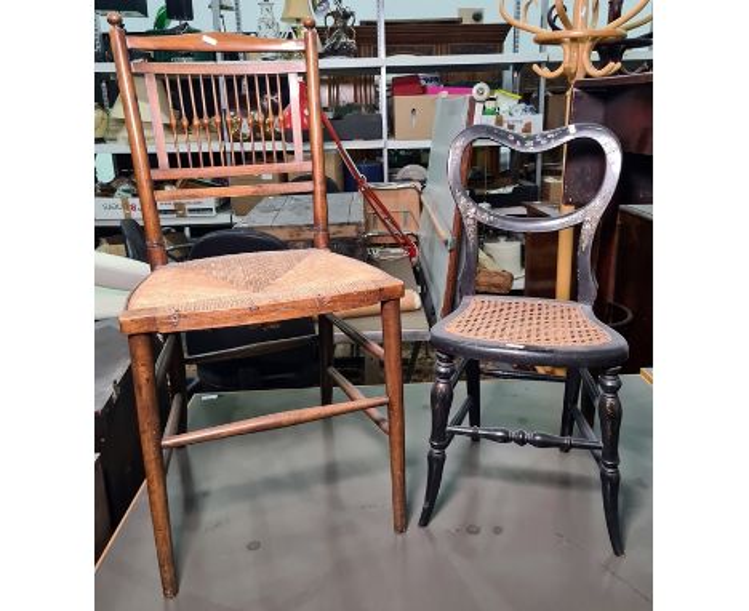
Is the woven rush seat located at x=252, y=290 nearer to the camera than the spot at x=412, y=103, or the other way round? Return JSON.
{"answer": "woven rush seat located at x=252, y=290"}
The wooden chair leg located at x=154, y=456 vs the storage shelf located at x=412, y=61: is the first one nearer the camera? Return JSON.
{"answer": true}
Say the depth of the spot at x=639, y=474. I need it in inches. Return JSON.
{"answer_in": 56}
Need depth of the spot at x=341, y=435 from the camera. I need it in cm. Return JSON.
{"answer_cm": 157}
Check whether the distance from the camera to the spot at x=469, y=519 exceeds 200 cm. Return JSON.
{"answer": false}
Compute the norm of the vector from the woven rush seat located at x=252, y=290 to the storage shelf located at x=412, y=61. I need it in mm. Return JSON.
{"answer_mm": 1778}
